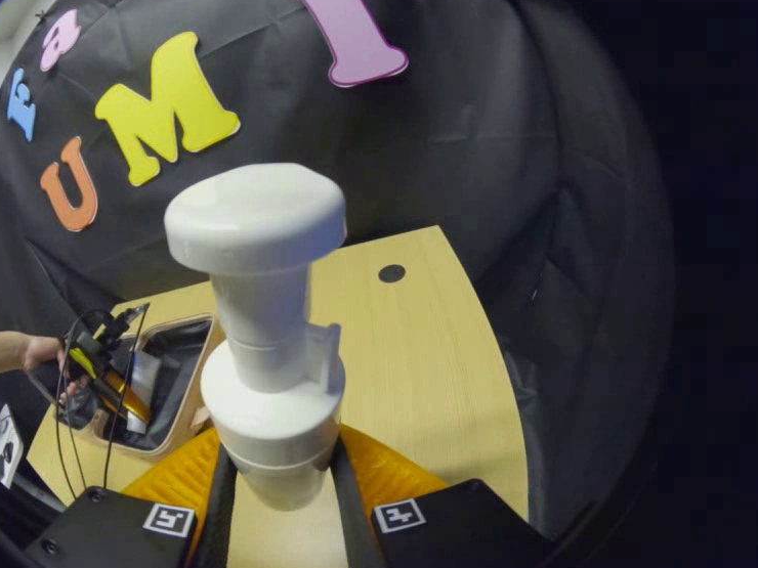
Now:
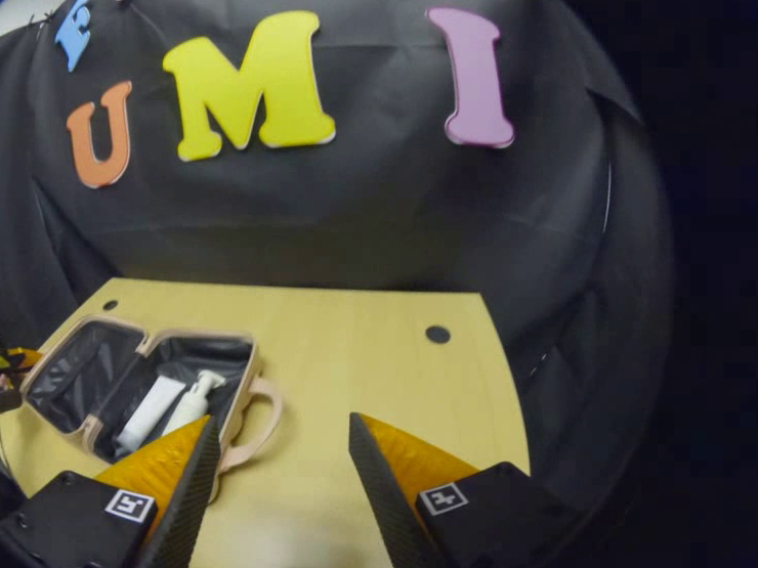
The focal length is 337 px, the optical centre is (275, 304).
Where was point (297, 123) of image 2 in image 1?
[208, 125]
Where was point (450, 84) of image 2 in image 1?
[320, 39]
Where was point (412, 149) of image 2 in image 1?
[307, 111]
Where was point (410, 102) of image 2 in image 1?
[290, 70]
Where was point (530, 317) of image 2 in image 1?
[501, 234]
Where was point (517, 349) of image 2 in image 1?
[505, 272]
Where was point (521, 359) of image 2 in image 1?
[517, 282]
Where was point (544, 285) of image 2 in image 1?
[502, 200]
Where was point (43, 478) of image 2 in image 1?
[84, 477]
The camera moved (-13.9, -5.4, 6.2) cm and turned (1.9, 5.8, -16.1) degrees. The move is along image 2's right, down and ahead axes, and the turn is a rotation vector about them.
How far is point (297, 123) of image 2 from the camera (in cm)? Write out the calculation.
Match in image 1: (208, 125)
Lens distortion: too large to triangulate
Depth ≈ 59.2 cm
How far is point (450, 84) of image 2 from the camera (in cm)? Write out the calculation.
Match in image 1: (320, 39)
Lens distortion: too large to triangulate
Depth ≈ 44.5 cm
